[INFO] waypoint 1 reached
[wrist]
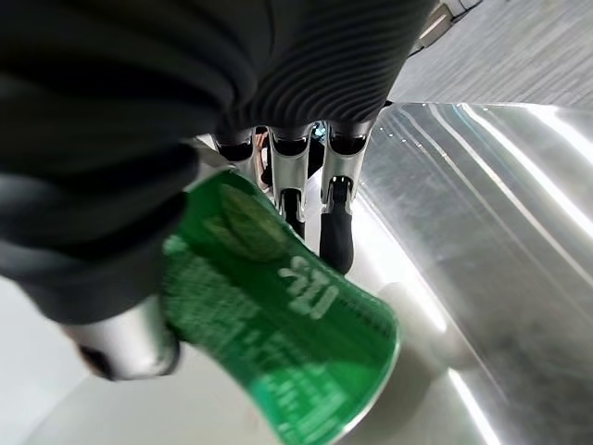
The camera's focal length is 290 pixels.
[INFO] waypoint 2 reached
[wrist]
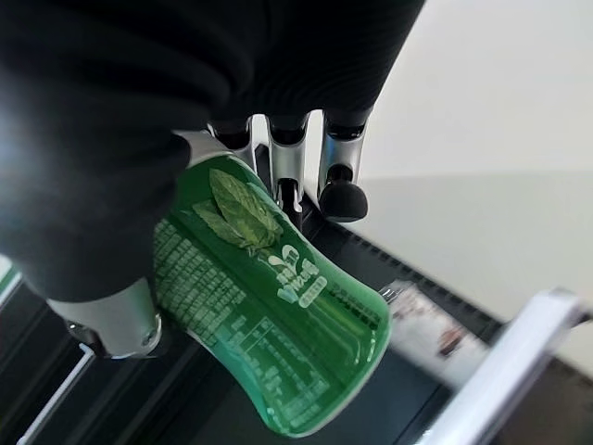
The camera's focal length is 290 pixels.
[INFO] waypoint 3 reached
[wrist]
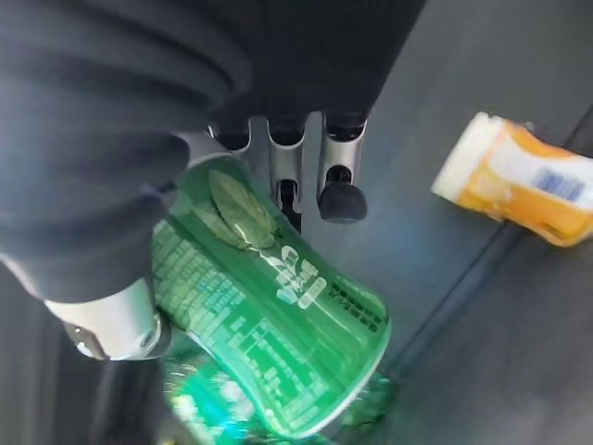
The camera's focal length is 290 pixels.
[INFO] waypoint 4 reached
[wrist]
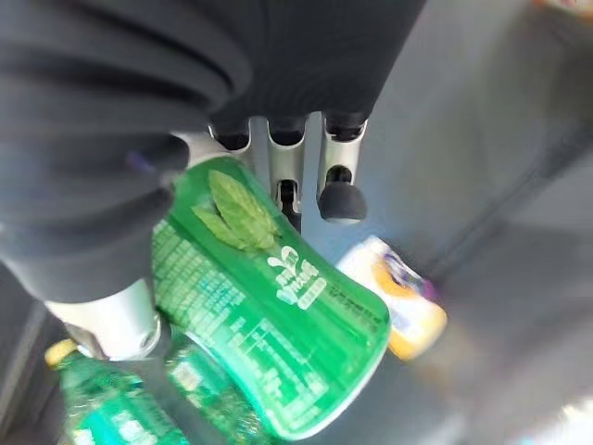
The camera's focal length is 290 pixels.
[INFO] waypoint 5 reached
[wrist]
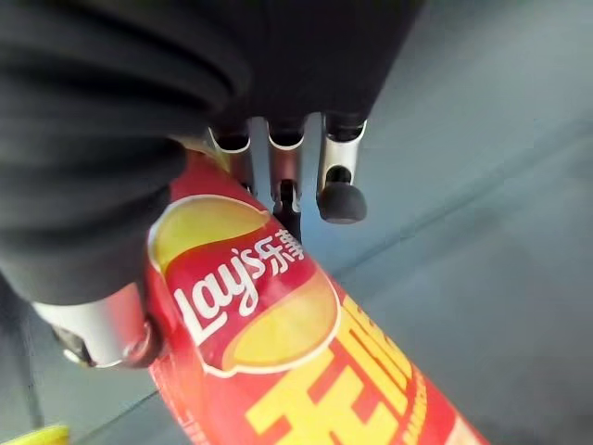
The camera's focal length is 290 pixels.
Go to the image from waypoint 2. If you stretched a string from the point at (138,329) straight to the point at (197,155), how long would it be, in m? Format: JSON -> {"value_m": 0.055}
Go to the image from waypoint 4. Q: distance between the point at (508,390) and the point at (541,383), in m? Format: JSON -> {"value_m": 0.021}
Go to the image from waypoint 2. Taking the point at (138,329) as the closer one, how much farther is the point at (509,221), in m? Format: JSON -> {"value_m": 0.300}
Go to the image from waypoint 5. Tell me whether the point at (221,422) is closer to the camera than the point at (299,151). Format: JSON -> {"value": true}
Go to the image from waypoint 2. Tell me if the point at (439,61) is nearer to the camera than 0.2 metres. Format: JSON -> {"value": false}
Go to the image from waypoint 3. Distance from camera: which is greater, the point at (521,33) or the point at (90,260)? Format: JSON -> {"value": "point at (521,33)"}
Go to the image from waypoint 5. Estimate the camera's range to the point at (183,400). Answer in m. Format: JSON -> {"value_m": 0.084}
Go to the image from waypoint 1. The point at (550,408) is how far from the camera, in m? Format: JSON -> {"value_m": 0.113}
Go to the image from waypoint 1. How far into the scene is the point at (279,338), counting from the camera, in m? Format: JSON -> {"value_m": 0.078}
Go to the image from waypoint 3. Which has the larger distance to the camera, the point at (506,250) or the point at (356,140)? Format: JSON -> {"value": "point at (506,250)"}
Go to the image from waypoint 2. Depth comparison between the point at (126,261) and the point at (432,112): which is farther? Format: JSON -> {"value": "point at (432,112)"}
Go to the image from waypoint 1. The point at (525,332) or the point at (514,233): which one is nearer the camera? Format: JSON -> {"value": "point at (525,332)"}
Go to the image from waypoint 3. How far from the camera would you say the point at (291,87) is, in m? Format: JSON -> {"value_m": 0.071}
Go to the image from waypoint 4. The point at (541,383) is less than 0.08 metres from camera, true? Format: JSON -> {"value": false}
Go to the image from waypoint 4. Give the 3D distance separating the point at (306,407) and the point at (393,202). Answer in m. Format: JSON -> {"value_m": 0.305}
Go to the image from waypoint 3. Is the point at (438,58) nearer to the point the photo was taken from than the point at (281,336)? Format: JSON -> {"value": false}
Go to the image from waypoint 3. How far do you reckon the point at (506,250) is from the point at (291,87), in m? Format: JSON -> {"value_m": 0.347}
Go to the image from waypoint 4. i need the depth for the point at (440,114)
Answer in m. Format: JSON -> {"value_m": 0.317}
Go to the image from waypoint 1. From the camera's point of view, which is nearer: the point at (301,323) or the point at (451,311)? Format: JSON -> {"value": "point at (301,323)"}
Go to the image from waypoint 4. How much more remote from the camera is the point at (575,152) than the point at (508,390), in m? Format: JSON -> {"value_m": 0.113}
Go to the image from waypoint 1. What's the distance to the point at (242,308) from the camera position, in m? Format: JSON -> {"value_m": 0.081}
